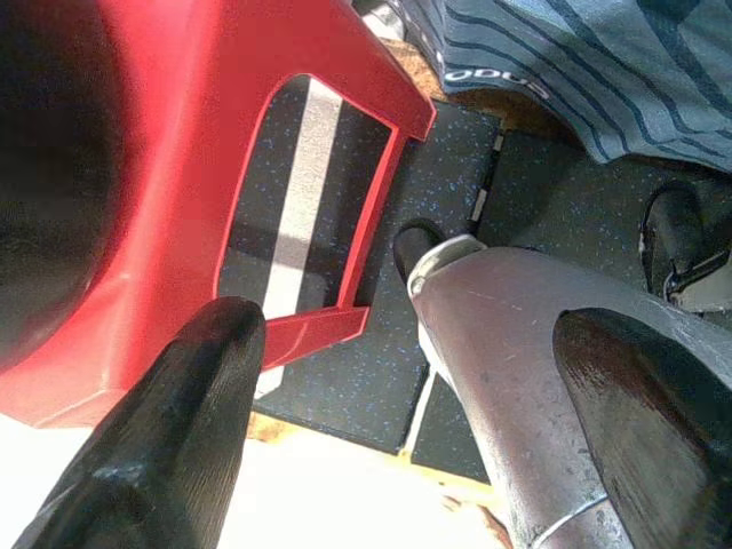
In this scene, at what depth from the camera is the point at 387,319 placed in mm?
661

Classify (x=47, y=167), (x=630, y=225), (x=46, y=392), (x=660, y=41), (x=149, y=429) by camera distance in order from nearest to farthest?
(x=149, y=429), (x=47, y=167), (x=46, y=392), (x=660, y=41), (x=630, y=225)

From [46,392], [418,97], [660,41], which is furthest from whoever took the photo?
[418,97]

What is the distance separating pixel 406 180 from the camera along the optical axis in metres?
0.627

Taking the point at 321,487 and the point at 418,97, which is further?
the point at 321,487

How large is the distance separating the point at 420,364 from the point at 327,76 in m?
0.463

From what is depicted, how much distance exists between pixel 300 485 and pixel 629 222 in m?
0.619

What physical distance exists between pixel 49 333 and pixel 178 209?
72 millimetres

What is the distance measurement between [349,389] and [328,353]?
6.2 centimetres

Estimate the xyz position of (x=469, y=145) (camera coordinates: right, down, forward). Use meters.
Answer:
(0.130, -0.167, 0.608)

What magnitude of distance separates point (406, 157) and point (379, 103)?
27.4 cm

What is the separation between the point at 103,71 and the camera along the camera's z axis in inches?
7.29

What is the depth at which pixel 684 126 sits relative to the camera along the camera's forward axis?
13.99 inches

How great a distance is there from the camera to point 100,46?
7.27 inches

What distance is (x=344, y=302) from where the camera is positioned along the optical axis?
0.623 metres

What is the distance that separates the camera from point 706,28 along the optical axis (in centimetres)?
25.7

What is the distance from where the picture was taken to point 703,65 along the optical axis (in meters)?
0.283

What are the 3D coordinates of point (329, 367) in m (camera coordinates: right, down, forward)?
(-0.059, 0.139, 0.685)

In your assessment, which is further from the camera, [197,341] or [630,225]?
[630,225]

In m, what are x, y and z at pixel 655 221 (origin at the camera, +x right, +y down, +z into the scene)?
(0.365, -0.066, 0.590)

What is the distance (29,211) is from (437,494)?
2.290ft

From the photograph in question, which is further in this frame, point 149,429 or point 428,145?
point 428,145

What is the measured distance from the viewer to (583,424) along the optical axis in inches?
3.67
